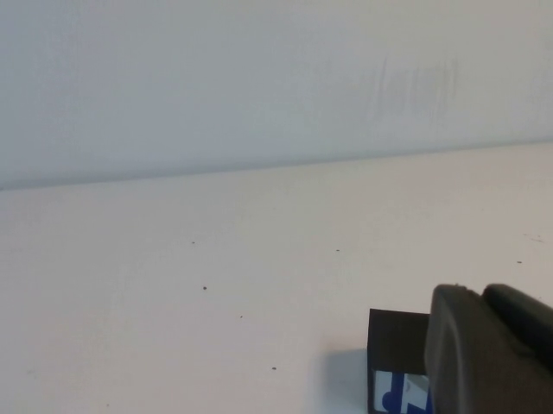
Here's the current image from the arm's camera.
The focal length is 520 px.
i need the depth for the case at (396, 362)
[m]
approx. 0.326m
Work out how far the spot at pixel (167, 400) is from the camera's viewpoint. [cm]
approx. 35.5cm
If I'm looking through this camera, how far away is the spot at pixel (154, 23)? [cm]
approx. 62.7cm
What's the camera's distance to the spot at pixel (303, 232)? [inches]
approx. 23.1in
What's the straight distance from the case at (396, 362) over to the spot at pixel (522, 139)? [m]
approx. 0.642m
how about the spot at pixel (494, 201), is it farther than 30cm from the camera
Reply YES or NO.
YES
